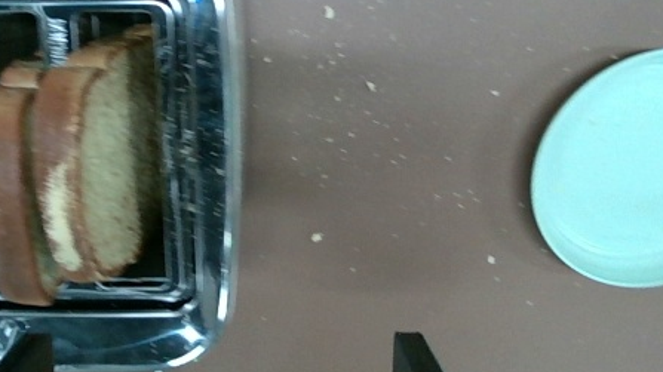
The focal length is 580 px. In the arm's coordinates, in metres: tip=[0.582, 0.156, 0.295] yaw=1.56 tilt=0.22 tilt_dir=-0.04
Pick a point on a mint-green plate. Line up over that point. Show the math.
Mint-green plate: pixel (631, 188)
Going straight down, the gripper lands at: (241, 178)
Offset right in the picture ≈ 0.312 m
Offset up in the picture ≈ -0.087 m
Picture right, in the arm's axes = (cos(yaw), sin(yaw)) = (cos(1.56), sin(1.56)) = (0.011, 1.000)
Picture up, in the arm's axes = (-sin(yaw), cos(yaw)) = (-1.000, 0.011)
Move = offset right × picture right + offset up × picture up = 0.312 × (0.011, 1.000) + (-0.087) × (-1.000, 0.011) = (0.090, 0.311) m
New position = tip + move = (0.582, 0.156) + (0.090, 0.311) = (0.672, 0.467) m
Length of the move = √(0.090² + 0.311²) = 0.324 m
Lined up before moving (within 0.02 m)? 0.324 ≥ 0.02, so no
